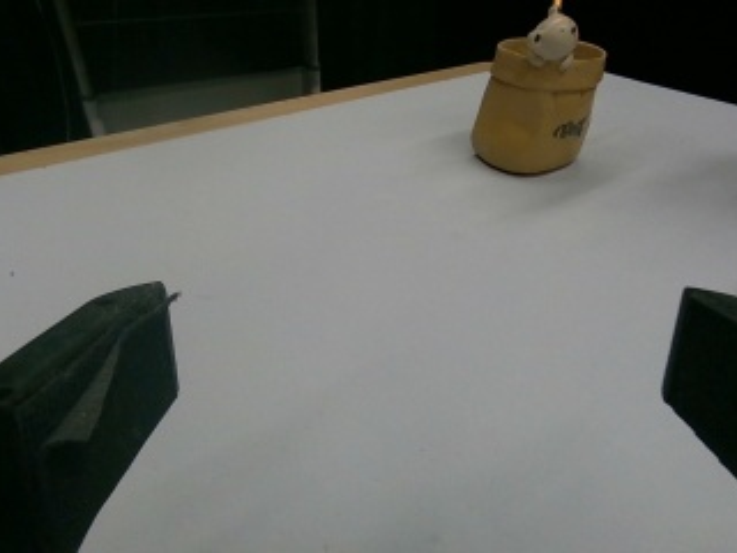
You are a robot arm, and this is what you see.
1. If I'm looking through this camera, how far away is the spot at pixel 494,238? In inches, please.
11
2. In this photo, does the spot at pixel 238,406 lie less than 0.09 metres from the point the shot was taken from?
no
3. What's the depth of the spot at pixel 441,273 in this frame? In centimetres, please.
26
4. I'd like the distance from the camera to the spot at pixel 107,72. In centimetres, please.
146
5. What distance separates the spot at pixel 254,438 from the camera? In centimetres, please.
17
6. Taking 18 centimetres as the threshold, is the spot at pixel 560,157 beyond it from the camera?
yes
